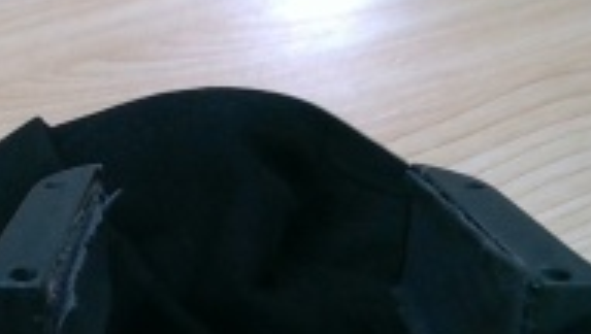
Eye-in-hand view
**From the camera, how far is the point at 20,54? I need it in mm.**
Roughly 306mm

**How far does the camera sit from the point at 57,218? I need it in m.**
Roughly 0.084m

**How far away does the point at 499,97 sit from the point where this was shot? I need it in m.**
Roughly 0.317m

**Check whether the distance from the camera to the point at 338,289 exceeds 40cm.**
No

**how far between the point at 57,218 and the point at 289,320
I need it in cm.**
Roughly 13.4cm

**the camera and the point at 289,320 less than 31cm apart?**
Yes

